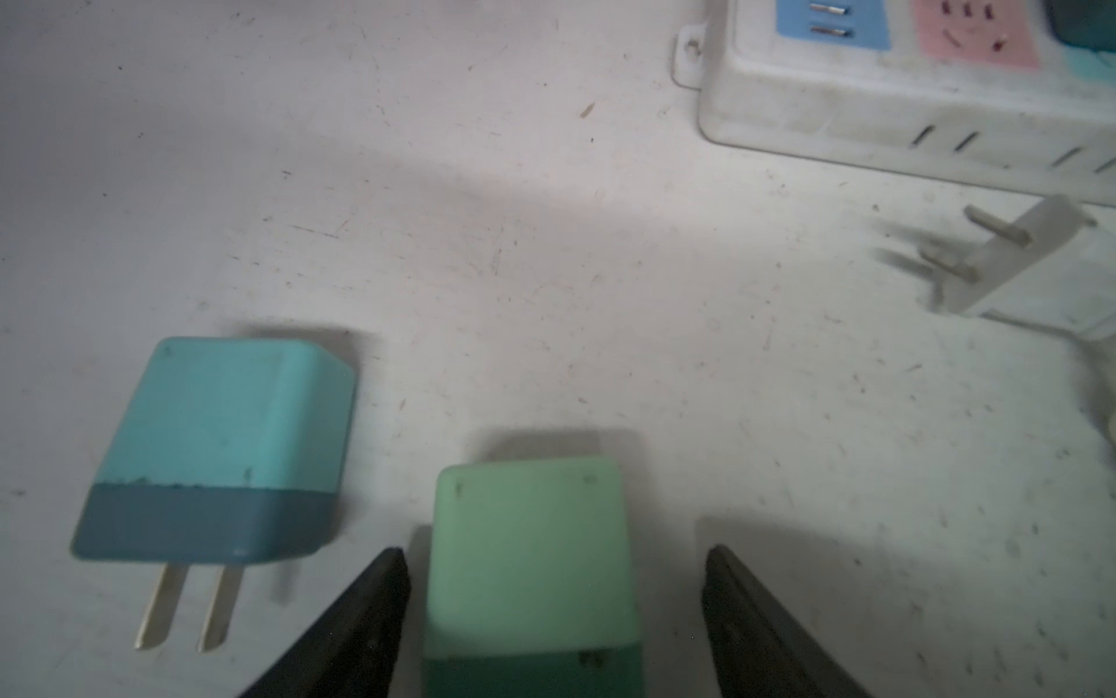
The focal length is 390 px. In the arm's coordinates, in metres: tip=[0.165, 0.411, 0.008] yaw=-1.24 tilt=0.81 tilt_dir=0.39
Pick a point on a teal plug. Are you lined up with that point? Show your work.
Teal plug: at (218, 476)
Where the gripper would land if lowered vertically: (551, 566)
Gap right in the picture: about -0.068 m
Gap up in the picture: about 0.019 m
Picture right, in the arm's axes = (cos(yaw), sin(yaw)) = (cos(-1.24), sin(-1.24)) = (0.325, -0.946)
Picture up, in the arm's axes = (-sin(yaw), cos(yaw)) = (0.946, 0.325)
Move = gap right * picture right + gap up * picture up = -0.068 * (0.325, -0.946) + 0.019 * (0.946, 0.325) = (-0.004, 0.071) m
New position = tip + move = (0.165, 0.411) + (-0.004, 0.071) = (0.161, 0.482) m
Distance to move = sqrt((-0.004)^2 + 0.071^2) = 0.071 m
Lined up (within 0.02 m)? 0.071 >= 0.02, so no
